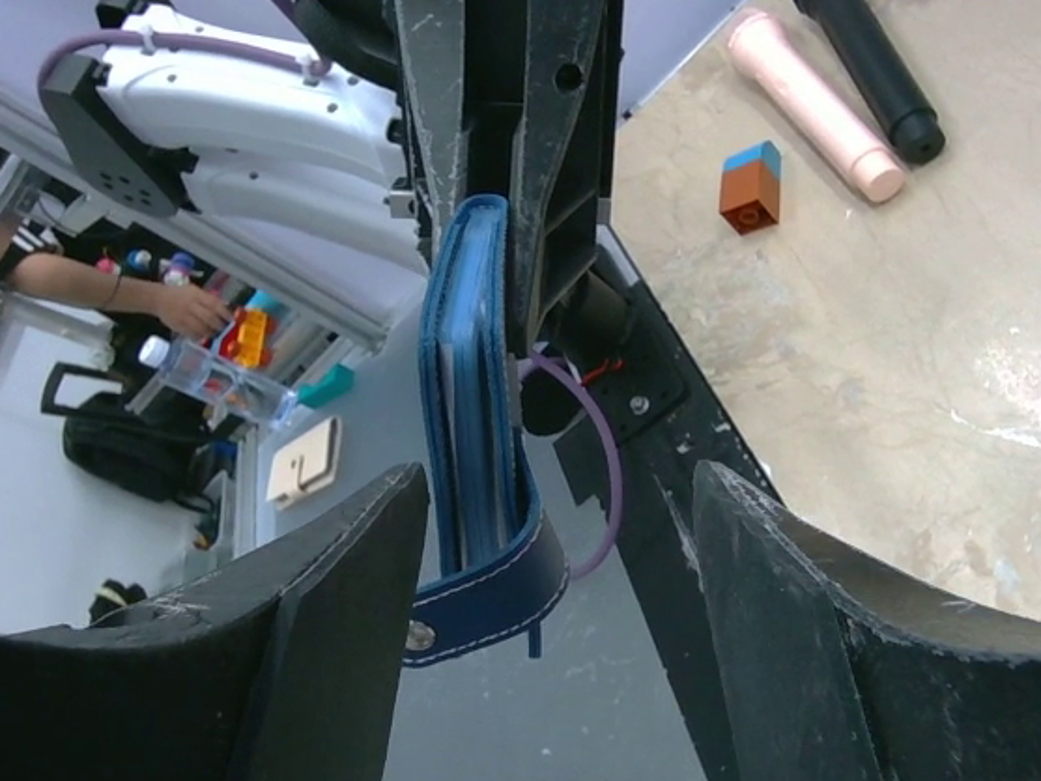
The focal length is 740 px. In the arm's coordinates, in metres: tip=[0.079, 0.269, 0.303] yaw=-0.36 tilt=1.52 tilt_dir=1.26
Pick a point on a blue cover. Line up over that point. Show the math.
Blue cover: at (503, 567)
Where the gripper would land: (980, 713)
Error right in the picture ≈ -0.019 m
Error up in the picture ≈ -0.011 m (as if seen from straight overhead; perspective puts the point's pixel above the landing spot)
Picture right, in the arm's axes = (cos(yaw), sin(yaw)) = (cos(-0.36), sin(-0.36)) = (0.936, -0.352)
Picture up, in the arm's axes = (-sin(yaw), cos(yaw)) = (0.352, 0.936)
Move = error right * picture right + error up * picture up = -0.019 * (0.936, -0.352) + (-0.011) * (0.352, 0.936) = (-0.022, -0.004) m
New position = tip + move = (0.079, 0.269) + (-0.022, -0.004) = (0.057, 0.265) m
Distance to move = sqrt((-0.022)^2 + (-0.004)^2) = 0.022 m
Already lined up (within 0.02 m)? 0.022 >= 0.02, so no
